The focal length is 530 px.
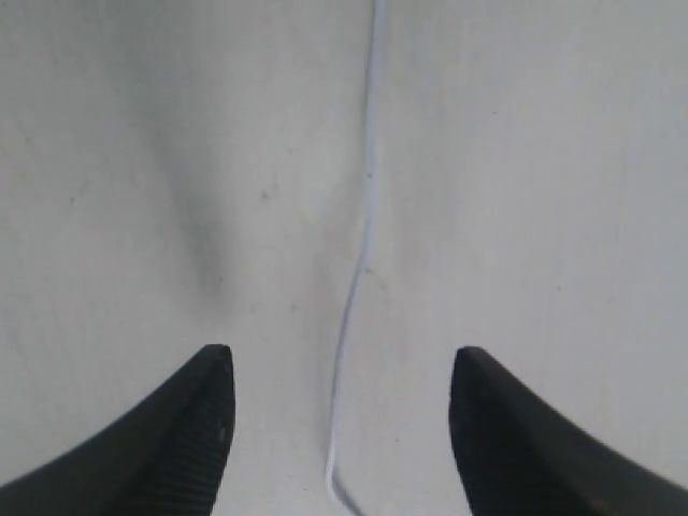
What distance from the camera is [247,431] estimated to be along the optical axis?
0.472 feet

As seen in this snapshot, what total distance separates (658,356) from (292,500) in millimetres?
117

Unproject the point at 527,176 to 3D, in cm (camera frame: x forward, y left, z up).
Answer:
(14.3, -5.0, 1.6)

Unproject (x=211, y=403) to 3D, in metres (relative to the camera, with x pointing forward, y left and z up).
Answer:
(0.100, 0.024, -0.031)

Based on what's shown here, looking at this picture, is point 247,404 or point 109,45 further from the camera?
point 247,404

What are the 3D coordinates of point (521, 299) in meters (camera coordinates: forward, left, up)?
(0.150, -0.051, -0.018)

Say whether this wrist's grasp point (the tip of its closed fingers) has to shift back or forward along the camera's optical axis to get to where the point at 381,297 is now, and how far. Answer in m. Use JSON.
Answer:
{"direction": "forward", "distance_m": 0.023}

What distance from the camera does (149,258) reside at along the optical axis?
0.428ft

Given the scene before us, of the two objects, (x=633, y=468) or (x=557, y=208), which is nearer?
(x=633, y=468)

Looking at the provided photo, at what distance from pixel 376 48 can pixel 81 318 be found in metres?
0.10

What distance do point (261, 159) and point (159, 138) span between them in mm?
24

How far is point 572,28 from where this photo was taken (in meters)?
0.14

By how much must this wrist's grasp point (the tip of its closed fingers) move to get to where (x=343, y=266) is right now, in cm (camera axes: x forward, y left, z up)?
(1.9, -0.1, 2.4)

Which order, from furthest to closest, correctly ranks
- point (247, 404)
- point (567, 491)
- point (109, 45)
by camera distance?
1. point (247, 404)
2. point (109, 45)
3. point (567, 491)

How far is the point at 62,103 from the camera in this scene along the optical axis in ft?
0.40

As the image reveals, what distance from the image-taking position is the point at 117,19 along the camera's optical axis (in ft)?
0.39

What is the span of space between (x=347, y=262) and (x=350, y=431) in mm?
49

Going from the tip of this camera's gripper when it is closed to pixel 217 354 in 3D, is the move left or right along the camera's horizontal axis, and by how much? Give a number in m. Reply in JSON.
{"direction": "left", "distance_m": 0.025}

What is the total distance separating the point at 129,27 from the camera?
12.0 cm

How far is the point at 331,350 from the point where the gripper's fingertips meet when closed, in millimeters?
23

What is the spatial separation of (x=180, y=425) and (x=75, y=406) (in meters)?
0.07

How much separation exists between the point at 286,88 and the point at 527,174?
6.8 cm

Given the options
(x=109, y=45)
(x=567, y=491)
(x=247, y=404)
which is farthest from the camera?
(x=247, y=404)

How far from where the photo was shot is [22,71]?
4.65 inches

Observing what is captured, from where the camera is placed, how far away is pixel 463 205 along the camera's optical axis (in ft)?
0.47

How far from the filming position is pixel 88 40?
11.9cm
